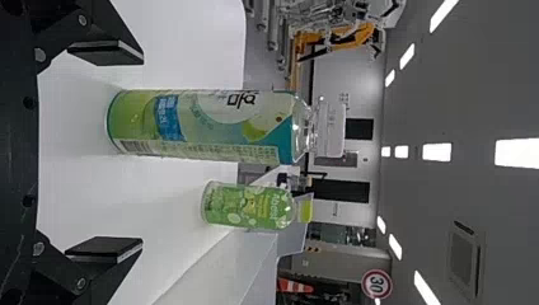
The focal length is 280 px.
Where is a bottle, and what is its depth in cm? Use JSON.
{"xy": [238, 206], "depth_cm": 38.0}
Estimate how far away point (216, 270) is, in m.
0.368
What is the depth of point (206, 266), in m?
0.383
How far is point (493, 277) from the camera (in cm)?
288.0
